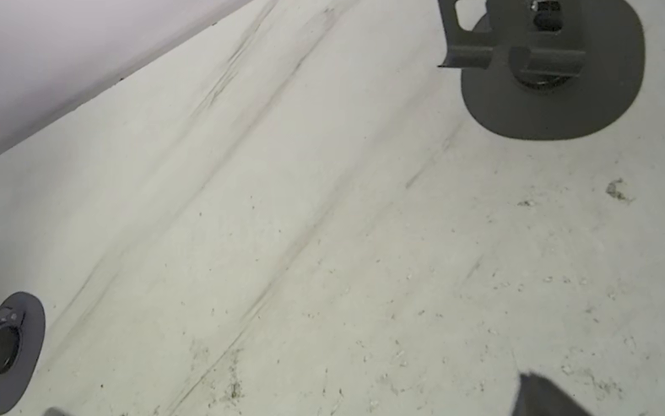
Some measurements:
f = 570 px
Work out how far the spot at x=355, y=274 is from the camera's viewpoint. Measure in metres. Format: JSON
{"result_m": 0.324}
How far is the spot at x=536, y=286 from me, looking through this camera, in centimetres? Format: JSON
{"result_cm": 28.2}
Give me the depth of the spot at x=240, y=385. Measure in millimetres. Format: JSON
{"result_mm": 338}
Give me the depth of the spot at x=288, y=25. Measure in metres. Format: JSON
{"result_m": 0.403}
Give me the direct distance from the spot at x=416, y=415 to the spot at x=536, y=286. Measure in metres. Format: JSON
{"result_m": 0.076}
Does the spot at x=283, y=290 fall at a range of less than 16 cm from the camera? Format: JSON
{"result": false}
